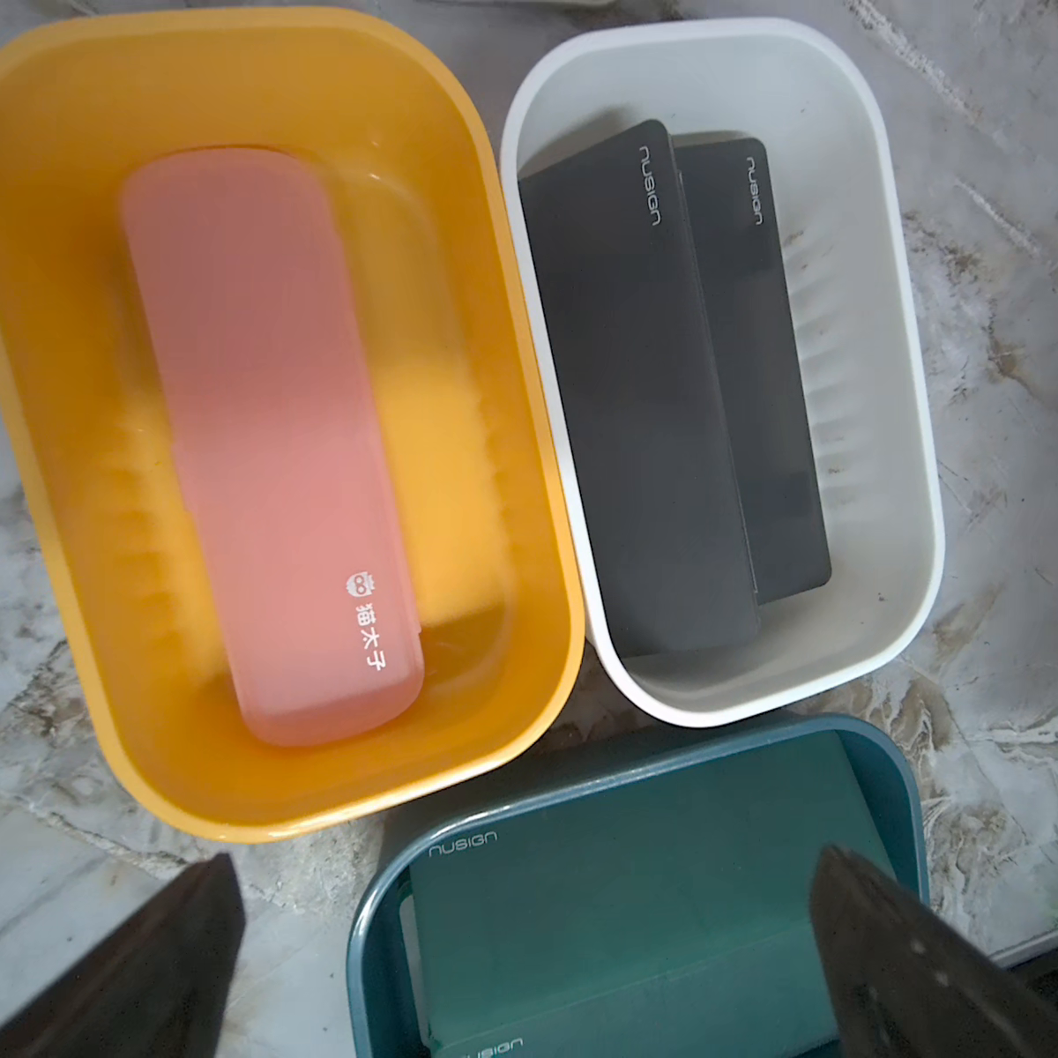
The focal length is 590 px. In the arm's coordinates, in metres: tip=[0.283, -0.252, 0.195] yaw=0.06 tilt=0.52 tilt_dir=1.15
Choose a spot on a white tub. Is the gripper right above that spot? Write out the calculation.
White tub: pixel (890, 368)
Spot straight below the gripper: (427, 665)
Gap right in the picture ≈ 0.196 m
Gap up in the picture ≈ 0.120 m
Picture right, in the arm's axes = (cos(yaw), sin(yaw)) = (cos(0.06), sin(0.06)) = (0.998, 0.060)
Picture up, in the arm's axes = (-sin(yaw), cos(yaw)) = (-0.060, 0.998)
Move = gap right × picture right + gap up × picture up = 0.196 × (0.998, 0.060) + 0.120 × (-0.060, 0.998) = (0.188, 0.132) m
Target = tip + move = (0.283, -0.252) + (0.188, 0.132) = (0.471, -0.120) m
Length of the move = √(0.188² + 0.132²) = 0.230 m
Lined up (within 0.02 m)? 0.230 ≥ 0.02, so no
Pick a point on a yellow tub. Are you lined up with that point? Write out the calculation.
Yellow tub: pixel (9, 368)
Spot straight below the gripper: (427, 665)
Gap right in the picture ≈ -0.126 m
Gap up in the picture ≈ 0.101 m
Picture right, in the arm's axes = (cos(yaw), sin(yaw)) = (cos(0.06), sin(0.06)) = (0.998, 0.060)
Picture up, in the arm's axes = (-sin(yaw), cos(yaw)) = (-0.060, 0.998)
Move = gap right × picture right + gap up × picture up = -0.126 × (0.998, 0.060) + 0.101 × (-0.060, 0.998) = (-0.132, 0.093) m
Target = tip + move = (0.283, -0.252) + (-0.132, 0.093) = (0.151, -0.159) m
Length of the move = √((-0.132)² + 0.093²) = 0.161 m
Lined up (within 0.02 m)? 0.161 ≥ 0.02, so no
